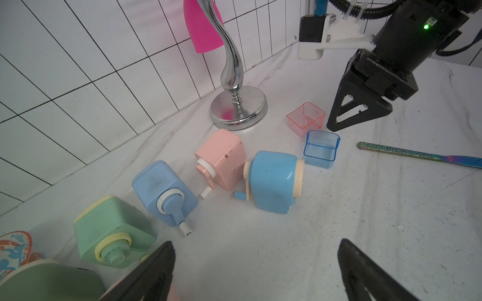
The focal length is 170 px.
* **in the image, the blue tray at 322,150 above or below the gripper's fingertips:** Above.
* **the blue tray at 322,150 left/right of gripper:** Right.
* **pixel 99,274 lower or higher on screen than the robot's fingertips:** Lower.
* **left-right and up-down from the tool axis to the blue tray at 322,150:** 0.133 m to the right; 0.050 m down.
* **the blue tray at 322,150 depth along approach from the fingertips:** 0.215 m.
